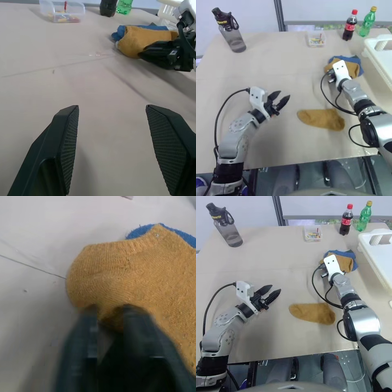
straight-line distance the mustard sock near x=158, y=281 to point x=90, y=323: 6.0 cm
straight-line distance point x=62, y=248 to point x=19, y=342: 8.6 cm
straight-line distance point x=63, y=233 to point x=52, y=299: 7.6 cm
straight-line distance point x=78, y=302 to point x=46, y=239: 7.5 cm
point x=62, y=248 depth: 13.9 cm
